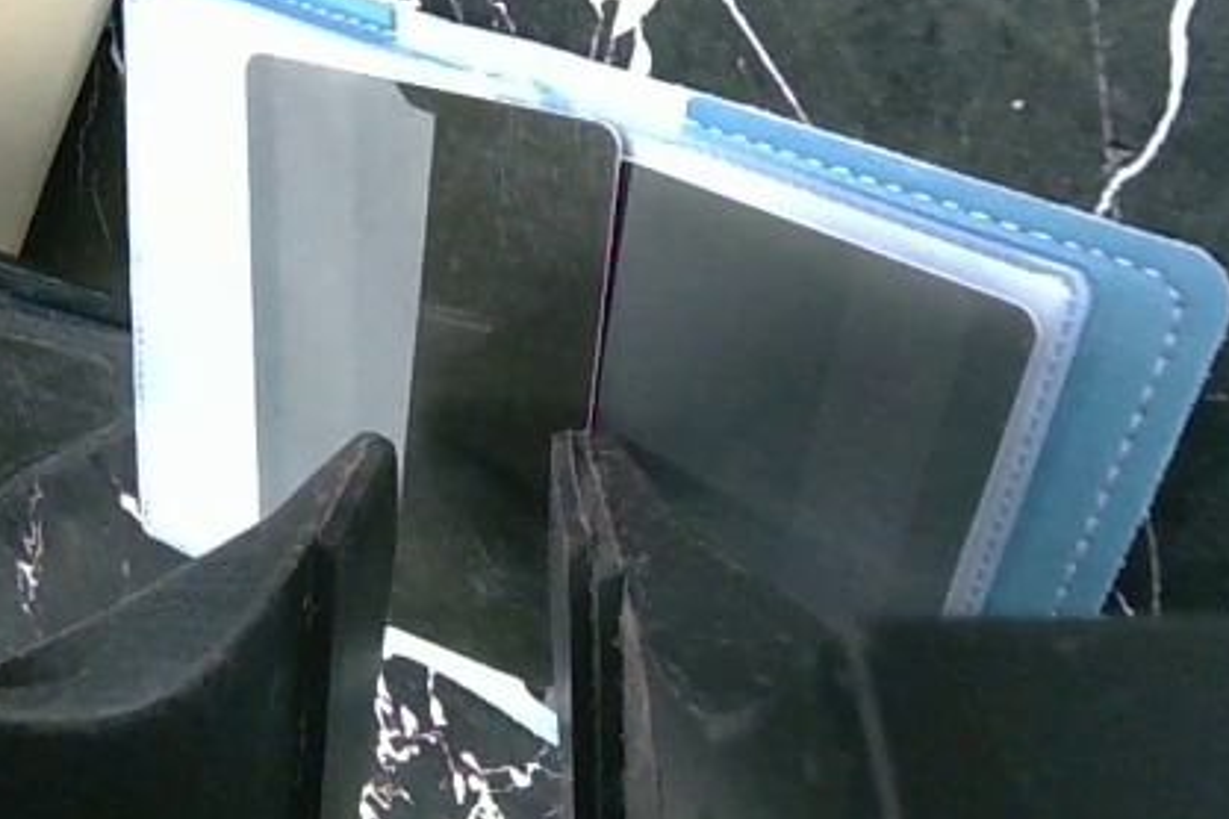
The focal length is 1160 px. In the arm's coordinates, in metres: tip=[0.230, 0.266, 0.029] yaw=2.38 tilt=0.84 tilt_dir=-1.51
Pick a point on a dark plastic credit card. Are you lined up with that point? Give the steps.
Dark plastic credit card: pixel (514, 296)
Spot straight below the gripper: (511, 430)
Gap right in the picture ≈ 0.000 m
Gap up in the picture ≈ 0.018 m
Picture right, in the arm's axes = (cos(yaw), sin(yaw)) = (cos(2.38), sin(2.38)) = (-0.724, 0.690)
Picture up, in the arm's axes = (-sin(yaw), cos(yaw)) = (-0.690, -0.724)
Move = gap right × picture right + gap up × picture up = 0.000 × (-0.724, 0.690) + 0.018 × (-0.690, -0.724) = (-0.012, -0.013) m
New position = tip + move = (0.230, 0.266) + (-0.012, -0.013) = (0.218, 0.253) m
Distance to move = √((-0.012)² + (-0.013)²) = 0.018 m
Lined up (within 0.02 m)? 0.018 < 0.02, so yes
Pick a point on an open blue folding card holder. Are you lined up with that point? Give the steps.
Open blue folding card holder: pixel (1124, 384)
Spot straight below the gripper: (511, 430)
Gap right in the picture ≈ 0.071 m
Gap up in the picture ≈ 0.024 m
Picture right, in the arm's axes = (cos(yaw), sin(yaw)) = (cos(2.38), sin(2.38)) = (-0.724, 0.690)
Picture up, in the arm's axes = (-sin(yaw), cos(yaw)) = (-0.690, -0.724)
Move = gap right × picture right + gap up × picture up = 0.071 × (-0.724, 0.690) + 0.024 × (-0.690, -0.724) = (-0.068, 0.032) m
New position = tip + move = (0.230, 0.266) + (-0.068, 0.032) = (0.162, 0.298) m
Distance to move = √((-0.068)² + 0.032²) = 0.075 m
Lined up (within 0.02 m)? 0.075 ≥ 0.02, so no
